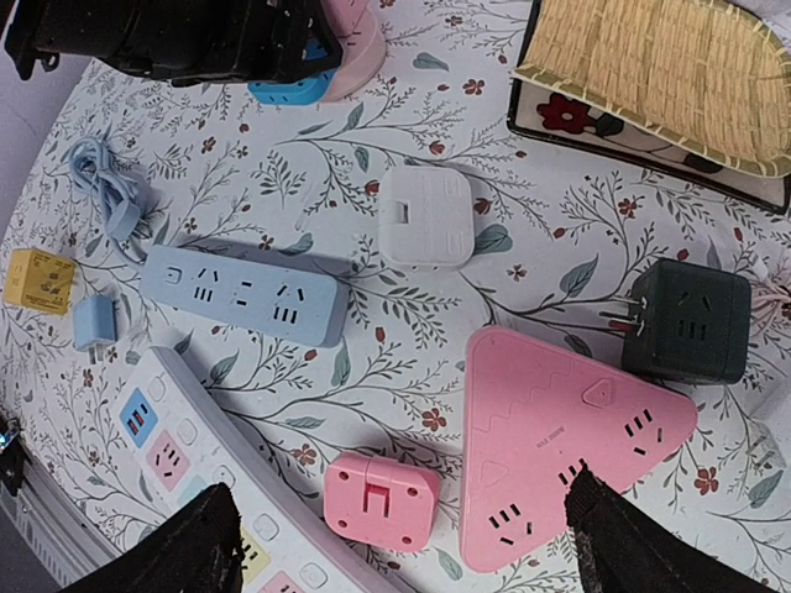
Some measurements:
Q: in this photo, which way does the pink power strip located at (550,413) have to slide to end up at the pink plastic plug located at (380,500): right or left?
1. left
2. right
A: 1
Q: Determine whether a 4.3 centimetres forward translation of the gripper moves the fingertips beyond the point level with the pink plastic plug.
1. Yes
2. No
A: 2
